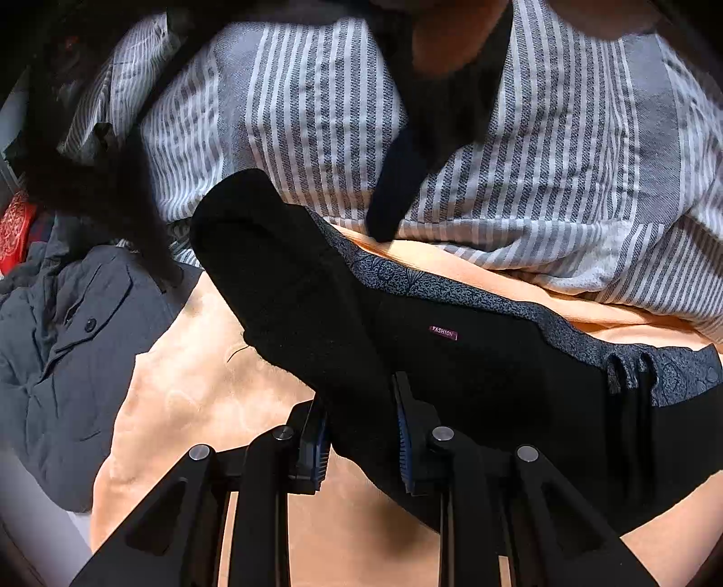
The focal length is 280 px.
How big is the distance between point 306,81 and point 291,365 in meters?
0.24

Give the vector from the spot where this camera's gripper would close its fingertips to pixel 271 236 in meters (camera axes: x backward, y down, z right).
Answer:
(-0.014, -0.073, -0.050)

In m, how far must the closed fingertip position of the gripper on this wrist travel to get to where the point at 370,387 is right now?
0.03

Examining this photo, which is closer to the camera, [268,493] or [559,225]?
[268,493]

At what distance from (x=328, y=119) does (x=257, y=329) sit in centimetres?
19.5

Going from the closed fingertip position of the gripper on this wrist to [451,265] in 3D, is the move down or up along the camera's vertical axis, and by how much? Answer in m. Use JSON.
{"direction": "up", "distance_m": 0.074}

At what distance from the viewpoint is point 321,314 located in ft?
0.41

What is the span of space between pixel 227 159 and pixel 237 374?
23.8 cm

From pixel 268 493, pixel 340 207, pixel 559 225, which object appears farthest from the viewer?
pixel 340 207

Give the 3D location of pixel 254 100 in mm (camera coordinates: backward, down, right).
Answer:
(-210, -208, -109)

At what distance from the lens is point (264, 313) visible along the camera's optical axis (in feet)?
0.42

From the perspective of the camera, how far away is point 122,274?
0.29 m

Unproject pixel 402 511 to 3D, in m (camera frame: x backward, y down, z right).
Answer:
(-0.142, 0.129, 0.025)

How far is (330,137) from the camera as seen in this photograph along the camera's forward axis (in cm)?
21.8

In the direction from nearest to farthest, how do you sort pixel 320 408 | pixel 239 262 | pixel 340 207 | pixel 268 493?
1. pixel 268 493
2. pixel 320 408
3. pixel 239 262
4. pixel 340 207

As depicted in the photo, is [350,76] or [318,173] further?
[318,173]

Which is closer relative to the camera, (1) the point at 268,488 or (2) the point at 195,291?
(1) the point at 268,488

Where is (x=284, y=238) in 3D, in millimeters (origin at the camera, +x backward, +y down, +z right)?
(-145, -37, -42)

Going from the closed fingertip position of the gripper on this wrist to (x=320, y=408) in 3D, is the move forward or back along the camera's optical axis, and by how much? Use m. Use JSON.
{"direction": "back", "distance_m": 0.034}

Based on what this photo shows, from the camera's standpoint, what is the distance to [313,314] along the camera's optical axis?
0.12m

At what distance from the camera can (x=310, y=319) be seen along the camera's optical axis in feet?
0.40

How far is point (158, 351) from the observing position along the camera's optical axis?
0.21 meters

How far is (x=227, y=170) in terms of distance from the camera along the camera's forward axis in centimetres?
27.0

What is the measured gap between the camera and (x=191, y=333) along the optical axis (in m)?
0.22

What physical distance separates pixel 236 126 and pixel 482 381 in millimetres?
333

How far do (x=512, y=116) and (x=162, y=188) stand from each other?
47.6 cm

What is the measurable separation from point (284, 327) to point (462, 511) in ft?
0.33
